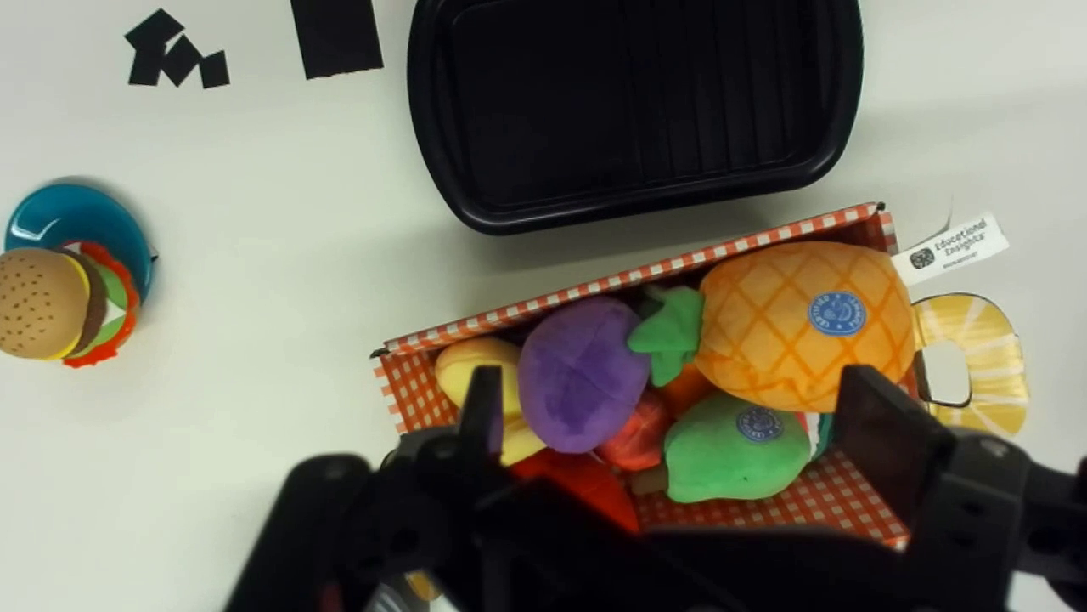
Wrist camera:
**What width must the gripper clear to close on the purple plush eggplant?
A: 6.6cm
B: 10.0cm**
A

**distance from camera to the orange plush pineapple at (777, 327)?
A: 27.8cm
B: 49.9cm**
A

